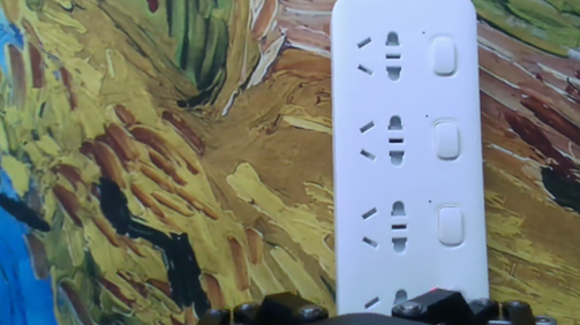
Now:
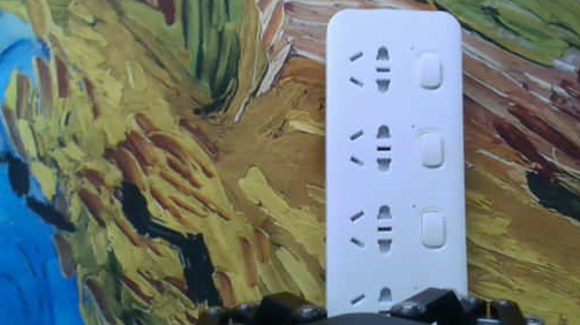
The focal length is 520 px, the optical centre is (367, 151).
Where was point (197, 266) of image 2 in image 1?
[182, 268]
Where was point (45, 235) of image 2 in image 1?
[17, 234]
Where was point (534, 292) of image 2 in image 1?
[548, 296]
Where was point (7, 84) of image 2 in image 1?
out of view
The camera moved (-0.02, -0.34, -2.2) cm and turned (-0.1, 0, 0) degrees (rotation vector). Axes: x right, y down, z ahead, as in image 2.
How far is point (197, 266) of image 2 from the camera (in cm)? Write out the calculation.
In image 1: (182, 268)
Lens distortion: small
With the camera's turn undone = (182, 268) rotated by (0.1, 0, 0) degrees = (182, 267)
Parallax in x = 182 - 197 = -15 px
Pixels from centre = 182 - 367 = -185 px
Depth = (focal length * move right - pixels from centre * move ahead) / parallax = (520 * (-0.02) - (-185) * (-2.2)) / (-15) = (-10.4 - 407) / (-15) = -417.4 / (-15) = 27.8 cm
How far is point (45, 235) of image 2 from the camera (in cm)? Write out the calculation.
In image 1: (17, 234)
Lens distortion: small
With the camera's turn undone = (17, 234) rotated by (0.1, 0, 0) degrees = (17, 233)
Parallax in x = 17 - 45 = -28 px
Pixels from centre = 17 - 367 = -350 px
Depth = (focal length * move right - pixels from centre * move ahead) / parallax = (520 * (-0.02) - (-350) * (-2.2)) / (-28) = (-10.4 - 770) / (-28) = -780.4 / (-28) = 27.9 cm
